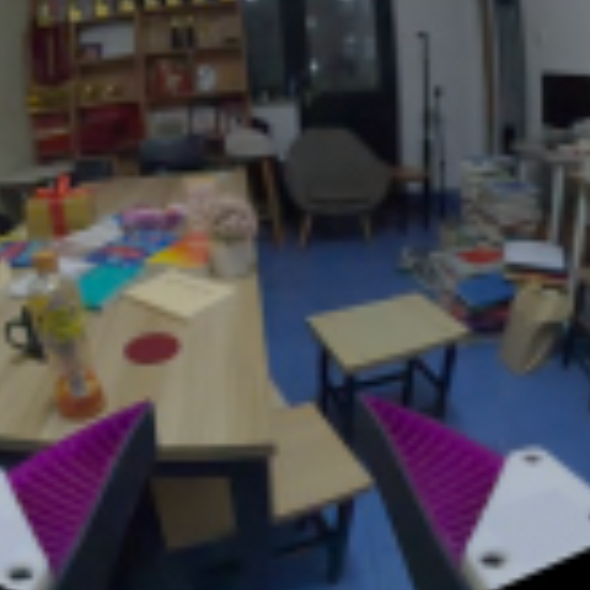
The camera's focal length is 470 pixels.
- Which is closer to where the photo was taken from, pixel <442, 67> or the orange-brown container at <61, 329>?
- the orange-brown container at <61, 329>
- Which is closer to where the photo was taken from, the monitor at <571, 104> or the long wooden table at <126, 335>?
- the long wooden table
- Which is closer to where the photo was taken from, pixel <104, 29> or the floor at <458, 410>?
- the floor at <458, 410>
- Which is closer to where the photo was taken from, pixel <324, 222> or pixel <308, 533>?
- pixel <308, 533>
